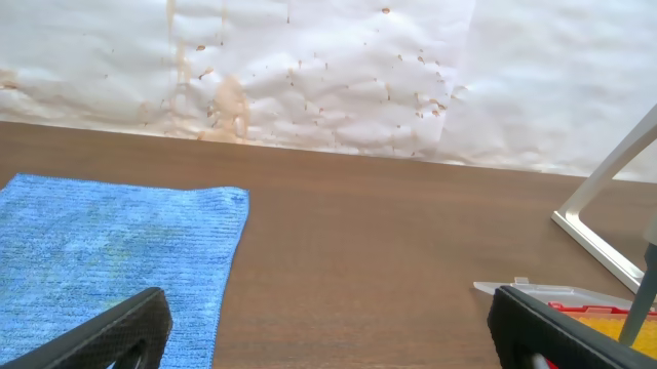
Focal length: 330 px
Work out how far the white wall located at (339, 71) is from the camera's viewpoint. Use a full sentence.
The white wall located at (339, 71) sits 22.4 in from the camera.
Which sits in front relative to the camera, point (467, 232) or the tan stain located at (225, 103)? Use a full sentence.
In the comparison between point (467, 232) and the tan stain located at (225, 103), the closer to the camera is point (467, 232).
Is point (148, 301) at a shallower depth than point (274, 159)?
Yep
